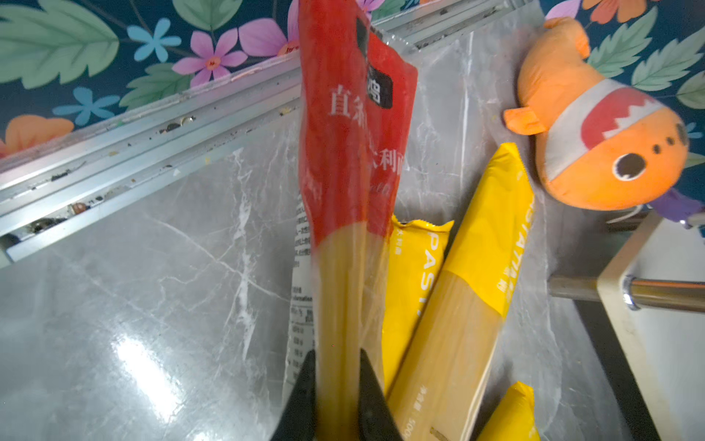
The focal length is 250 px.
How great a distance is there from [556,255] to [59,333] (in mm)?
452

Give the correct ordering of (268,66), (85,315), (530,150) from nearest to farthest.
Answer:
(85,315) → (268,66) → (530,150)

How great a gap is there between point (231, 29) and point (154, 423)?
0.261 m

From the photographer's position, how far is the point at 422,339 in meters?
0.179

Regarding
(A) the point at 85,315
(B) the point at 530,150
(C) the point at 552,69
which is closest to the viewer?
(A) the point at 85,315

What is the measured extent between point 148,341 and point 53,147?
15.0 cm

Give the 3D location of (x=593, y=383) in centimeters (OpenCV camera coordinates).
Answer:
(30.9, 18.1, 29.6)

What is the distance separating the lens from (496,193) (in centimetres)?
23.1

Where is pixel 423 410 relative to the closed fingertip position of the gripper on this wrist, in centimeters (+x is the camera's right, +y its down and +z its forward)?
(5.7, 6.4, 6.7)

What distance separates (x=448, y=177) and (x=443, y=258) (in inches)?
3.33

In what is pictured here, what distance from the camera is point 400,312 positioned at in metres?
0.182

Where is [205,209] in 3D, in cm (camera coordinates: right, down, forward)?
(-9.2, -0.9, 17.0)

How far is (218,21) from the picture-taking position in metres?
0.183

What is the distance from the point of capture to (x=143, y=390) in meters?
0.147

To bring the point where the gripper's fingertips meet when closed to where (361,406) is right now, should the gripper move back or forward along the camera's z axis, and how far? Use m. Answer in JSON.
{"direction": "back", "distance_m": 0.031}

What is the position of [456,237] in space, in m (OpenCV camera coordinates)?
(0.105, 0.012, 0.218)

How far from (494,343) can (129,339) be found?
260mm

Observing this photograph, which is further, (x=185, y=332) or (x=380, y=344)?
(x=185, y=332)

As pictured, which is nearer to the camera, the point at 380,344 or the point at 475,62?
the point at 380,344

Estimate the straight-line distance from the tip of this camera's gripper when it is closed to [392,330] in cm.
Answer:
9.6

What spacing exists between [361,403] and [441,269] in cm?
16.4

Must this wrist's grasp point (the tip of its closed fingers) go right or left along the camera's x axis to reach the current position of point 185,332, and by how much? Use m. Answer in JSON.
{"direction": "left", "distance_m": 0.097}

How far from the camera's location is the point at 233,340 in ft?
0.546

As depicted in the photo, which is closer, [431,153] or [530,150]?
[431,153]

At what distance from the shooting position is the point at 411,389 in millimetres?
164

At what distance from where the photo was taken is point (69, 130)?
7.17 inches

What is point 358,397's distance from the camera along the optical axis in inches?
2.54
